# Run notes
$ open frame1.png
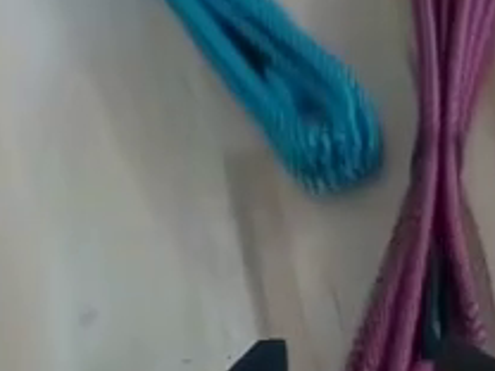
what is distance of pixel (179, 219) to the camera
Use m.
about 0.162 metres
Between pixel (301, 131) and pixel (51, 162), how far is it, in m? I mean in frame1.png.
about 0.058 metres
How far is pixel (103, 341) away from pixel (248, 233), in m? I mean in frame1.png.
about 0.036 metres
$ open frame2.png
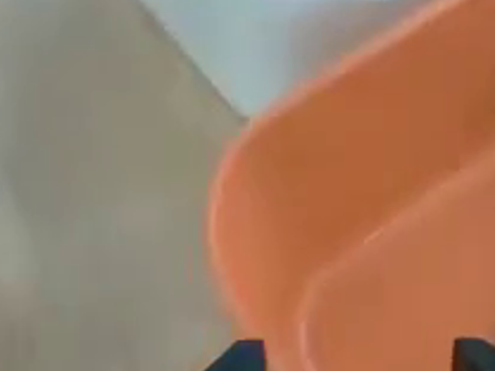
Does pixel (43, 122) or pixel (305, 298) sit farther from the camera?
pixel (43, 122)
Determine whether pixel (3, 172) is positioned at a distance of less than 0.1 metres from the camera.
no
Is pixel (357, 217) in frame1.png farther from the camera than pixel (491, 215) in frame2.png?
no
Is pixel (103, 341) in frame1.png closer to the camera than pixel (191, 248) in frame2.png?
yes
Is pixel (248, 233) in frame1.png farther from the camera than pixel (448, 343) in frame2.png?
no
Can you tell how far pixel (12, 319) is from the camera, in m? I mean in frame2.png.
about 0.235 metres
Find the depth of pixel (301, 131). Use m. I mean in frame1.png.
about 0.152 metres
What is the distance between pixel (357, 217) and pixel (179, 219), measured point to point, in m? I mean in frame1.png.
about 0.037 metres
